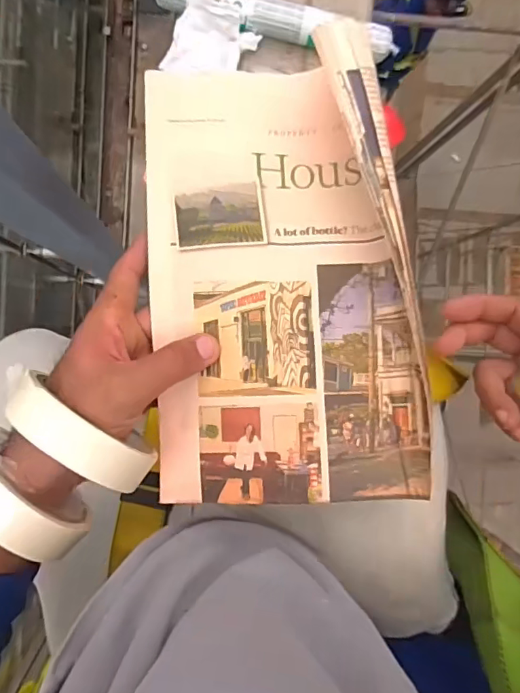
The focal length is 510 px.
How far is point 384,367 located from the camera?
0.33 meters

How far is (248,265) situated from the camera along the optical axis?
0.33 metres

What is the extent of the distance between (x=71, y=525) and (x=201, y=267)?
17.4 cm

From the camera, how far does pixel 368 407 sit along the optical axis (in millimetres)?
323

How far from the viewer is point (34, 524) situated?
27.9 centimetres

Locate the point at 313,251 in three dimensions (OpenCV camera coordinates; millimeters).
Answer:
(35, -61, 332)

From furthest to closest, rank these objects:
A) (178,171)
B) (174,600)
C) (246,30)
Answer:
(246,30) → (178,171) → (174,600)

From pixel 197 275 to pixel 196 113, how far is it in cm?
11.1

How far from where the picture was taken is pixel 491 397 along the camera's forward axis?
1.134 ft

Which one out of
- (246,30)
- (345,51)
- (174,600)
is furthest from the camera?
(246,30)

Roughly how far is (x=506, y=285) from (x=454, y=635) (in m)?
2.34

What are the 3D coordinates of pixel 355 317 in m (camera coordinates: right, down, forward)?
(0.061, -0.018, 0.329)

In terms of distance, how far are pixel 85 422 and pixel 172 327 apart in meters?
0.08

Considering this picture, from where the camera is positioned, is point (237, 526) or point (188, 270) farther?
point (237, 526)

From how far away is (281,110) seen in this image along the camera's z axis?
35.1cm

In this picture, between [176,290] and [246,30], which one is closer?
[176,290]

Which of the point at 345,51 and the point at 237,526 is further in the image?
the point at 237,526

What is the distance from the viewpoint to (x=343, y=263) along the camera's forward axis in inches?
13.05

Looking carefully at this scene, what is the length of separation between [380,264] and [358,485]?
5.52 inches

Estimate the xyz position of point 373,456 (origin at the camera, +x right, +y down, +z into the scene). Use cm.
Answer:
(7.0, 6.9, 31.8)

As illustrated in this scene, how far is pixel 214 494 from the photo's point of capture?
318 millimetres

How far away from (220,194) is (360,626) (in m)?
0.26

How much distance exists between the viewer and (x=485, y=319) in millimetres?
351
